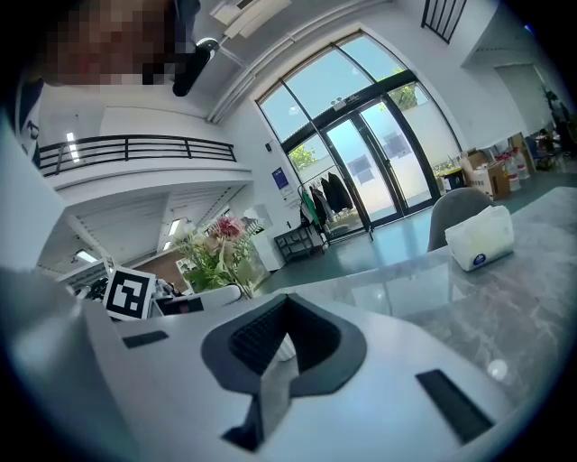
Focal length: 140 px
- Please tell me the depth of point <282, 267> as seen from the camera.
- Somewhere near 348cm.
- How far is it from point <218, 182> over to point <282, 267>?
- Somewhere around 254cm.
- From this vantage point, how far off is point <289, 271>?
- Point <289, 271> sits about 296cm away.
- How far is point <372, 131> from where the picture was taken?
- About 224cm.
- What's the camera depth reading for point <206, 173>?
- It's 242cm away.
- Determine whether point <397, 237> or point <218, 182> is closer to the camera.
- Point <397, 237>, I think.
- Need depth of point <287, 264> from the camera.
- I'd estimate 350cm.
